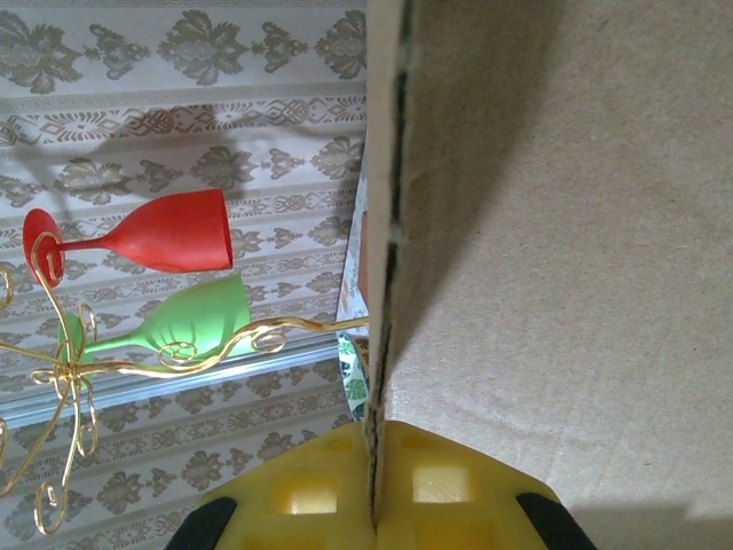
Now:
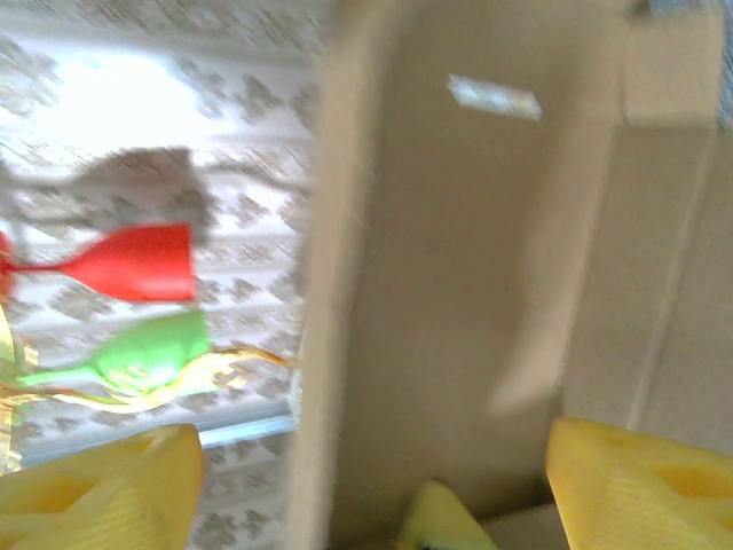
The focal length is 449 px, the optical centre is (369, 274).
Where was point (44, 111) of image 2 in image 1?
[58, 83]
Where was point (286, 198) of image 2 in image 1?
[318, 146]
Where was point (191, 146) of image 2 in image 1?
[212, 102]
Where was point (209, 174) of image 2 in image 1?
[235, 130]
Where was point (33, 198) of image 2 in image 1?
[65, 168]
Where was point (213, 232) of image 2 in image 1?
[247, 185]
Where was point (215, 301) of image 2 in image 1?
[257, 249]
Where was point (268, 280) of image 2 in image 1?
[307, 225]
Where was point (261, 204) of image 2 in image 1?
[292, 154]
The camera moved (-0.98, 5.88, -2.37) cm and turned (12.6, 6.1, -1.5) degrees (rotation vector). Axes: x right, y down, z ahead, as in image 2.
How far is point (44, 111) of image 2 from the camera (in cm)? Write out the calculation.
In image 1: (58, 83)
Lens distortion: small
With the camera's turn undone = (58, 83) rotated by (-12.6, -6.1, 1.5) degrees = (11, 172)
Parallax in y = 172 - 111 = 61 px
Pixels from centre = 172 - 274 = -102 px
Depth = (focal length × move down - pixels from centre × move ahead) / parallax = (449 × 5.88 - (-102) × (-2.37)) / 61 = (2640.12 - 241.74) / 61 = 2398.38 / 61 = 39.3 cm
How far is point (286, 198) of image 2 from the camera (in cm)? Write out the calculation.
In image 1: (318, 146)
Lens distortion: small
With the camera's turn undone = (318, 146) rotated by (-12.6, -6.1, 1.5) degrees = (274, 245)
Parallax in y = 245 - 198 = 47 px
Pixels from centre = 245 - 274 = -29 px
Depth = (focal length × move down - pixels from centre × move ahead) / parallax = (449 × 5.88 - (-29) × (-2.37)) / 47 = (2640.12 - 68.73) / 47 = 2571.39 / 47 = 54.7 cm
